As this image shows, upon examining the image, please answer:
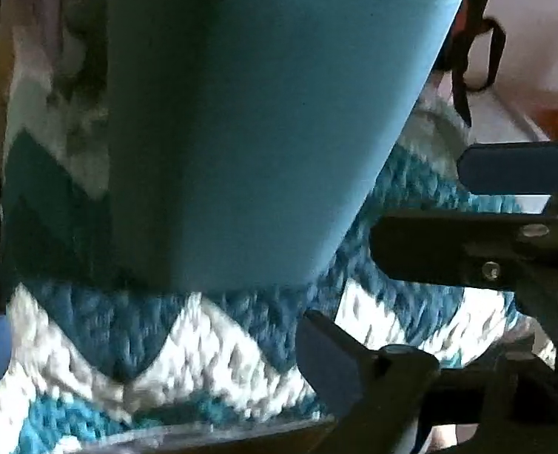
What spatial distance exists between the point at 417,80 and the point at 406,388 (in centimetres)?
27.7

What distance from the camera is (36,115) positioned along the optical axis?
0.557 meters

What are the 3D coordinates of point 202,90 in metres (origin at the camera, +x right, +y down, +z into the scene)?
(-0.040, -0.073, 0.291)

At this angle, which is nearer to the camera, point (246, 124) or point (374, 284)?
point (246, 124)

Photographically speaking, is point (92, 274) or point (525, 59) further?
point (525, 59)

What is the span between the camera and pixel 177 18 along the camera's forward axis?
25.9 cm

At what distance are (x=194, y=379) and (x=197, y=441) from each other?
0.795 feet

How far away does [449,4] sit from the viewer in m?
0.288

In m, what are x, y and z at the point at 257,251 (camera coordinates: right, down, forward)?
(-0.016, 0.018, 0.422)

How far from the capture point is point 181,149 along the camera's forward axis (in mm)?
326

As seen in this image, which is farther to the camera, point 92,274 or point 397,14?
point 92,274

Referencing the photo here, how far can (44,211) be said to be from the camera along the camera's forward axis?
0.477 m

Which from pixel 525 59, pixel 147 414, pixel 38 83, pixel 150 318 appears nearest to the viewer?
pixel 150 318

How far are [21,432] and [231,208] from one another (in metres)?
0.273

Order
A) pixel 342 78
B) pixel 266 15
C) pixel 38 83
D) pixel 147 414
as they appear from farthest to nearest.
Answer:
pixel 38 83, pixel 147 414, pixel 342 78, pixel 266 15

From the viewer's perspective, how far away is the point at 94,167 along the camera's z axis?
0.524 metres

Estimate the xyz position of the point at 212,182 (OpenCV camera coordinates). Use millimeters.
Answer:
(-43, -28, 351)

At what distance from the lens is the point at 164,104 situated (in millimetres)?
303

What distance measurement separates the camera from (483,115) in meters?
0.940

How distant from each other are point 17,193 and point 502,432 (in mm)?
506

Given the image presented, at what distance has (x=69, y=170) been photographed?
1.694ft

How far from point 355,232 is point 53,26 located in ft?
1.263

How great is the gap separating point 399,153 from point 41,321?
452 millimetres
